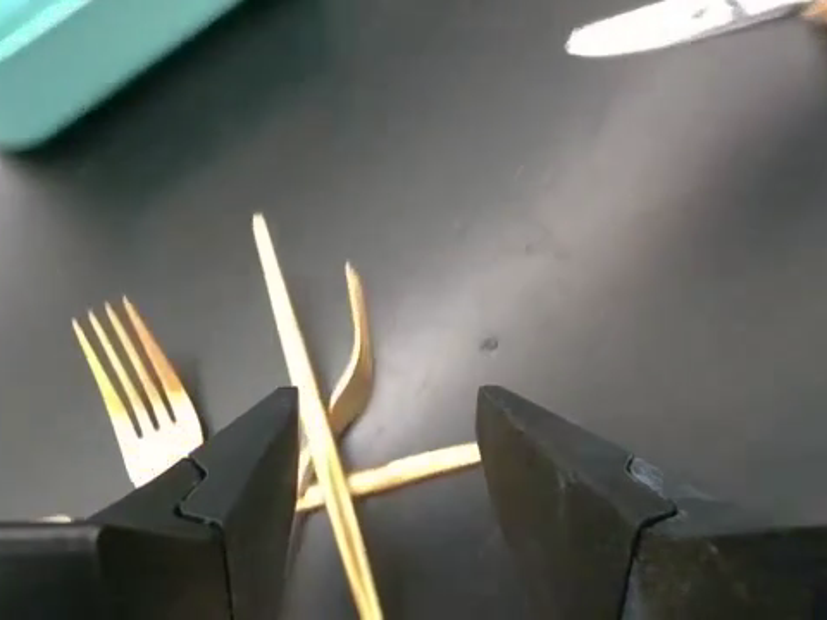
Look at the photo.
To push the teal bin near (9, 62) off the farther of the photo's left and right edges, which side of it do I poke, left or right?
left
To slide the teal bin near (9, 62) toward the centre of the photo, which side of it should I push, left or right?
left
